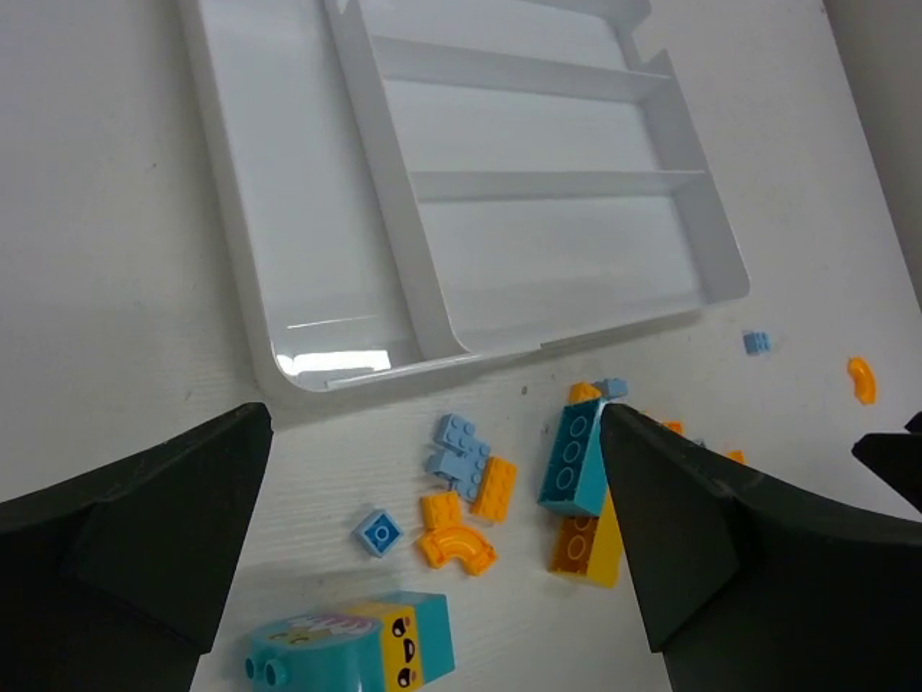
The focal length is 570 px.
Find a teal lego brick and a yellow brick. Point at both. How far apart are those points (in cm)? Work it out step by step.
Teal lego brick: pixel (574, 486), depth ≈ 30.2 cm
Yellow brick: pixel (491, 505), depth ≈ 29.5 cm
Offset across the image ≈ 4.5 cm
Depth offset = 30.2 - 29.5 = 0.7 cm
Straight-line distance = √(offset across the image² + depth offset²) = √(4.5² + 0.7²) = 4.6 cm
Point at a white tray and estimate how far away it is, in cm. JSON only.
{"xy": [549, 198], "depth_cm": 37.6}
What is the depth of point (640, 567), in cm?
12.1
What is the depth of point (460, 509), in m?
0.287
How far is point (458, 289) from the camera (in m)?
0.324
